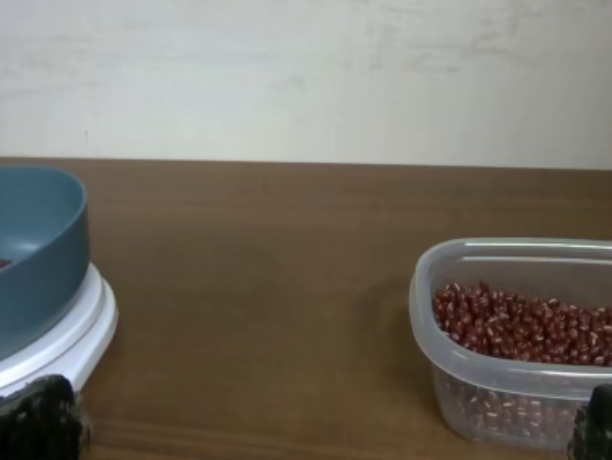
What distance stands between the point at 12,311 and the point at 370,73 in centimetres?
42.2

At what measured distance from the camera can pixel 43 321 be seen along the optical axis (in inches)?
12.18

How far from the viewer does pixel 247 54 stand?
1.900 feet

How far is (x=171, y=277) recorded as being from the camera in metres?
0.44

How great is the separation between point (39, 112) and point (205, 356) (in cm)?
44.9

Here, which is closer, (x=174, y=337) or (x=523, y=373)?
(x=523, y=373)

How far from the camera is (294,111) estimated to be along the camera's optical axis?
60.4 cm

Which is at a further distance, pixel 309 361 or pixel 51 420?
pixel 309 361

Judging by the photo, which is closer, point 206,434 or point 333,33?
point 206,434

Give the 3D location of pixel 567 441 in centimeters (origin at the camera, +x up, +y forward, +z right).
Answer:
(-10.9, 26.8, 13.6)

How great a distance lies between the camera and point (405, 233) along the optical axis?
48.5cm

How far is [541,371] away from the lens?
0.23 metres

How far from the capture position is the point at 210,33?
57.4cm

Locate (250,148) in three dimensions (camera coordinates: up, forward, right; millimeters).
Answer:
(98, 635, -65)

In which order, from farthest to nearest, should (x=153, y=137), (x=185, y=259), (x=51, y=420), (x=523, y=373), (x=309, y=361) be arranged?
(x=153, y=137) → (x=185, y=259) → (x=309, y=361) → (x=523, y=373) → (x=51, y=420)

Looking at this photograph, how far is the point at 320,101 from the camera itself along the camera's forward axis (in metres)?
0.59

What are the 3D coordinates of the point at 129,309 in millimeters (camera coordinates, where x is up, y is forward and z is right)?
(-60, 406, -133)

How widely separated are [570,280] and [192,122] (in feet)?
1.50

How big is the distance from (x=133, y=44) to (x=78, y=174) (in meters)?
0.16

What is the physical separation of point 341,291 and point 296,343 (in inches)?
2.58

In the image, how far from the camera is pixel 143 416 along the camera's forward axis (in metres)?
0.32

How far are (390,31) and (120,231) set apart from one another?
1.113 ft

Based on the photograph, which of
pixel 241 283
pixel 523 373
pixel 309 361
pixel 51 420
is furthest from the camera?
pixel 241 283
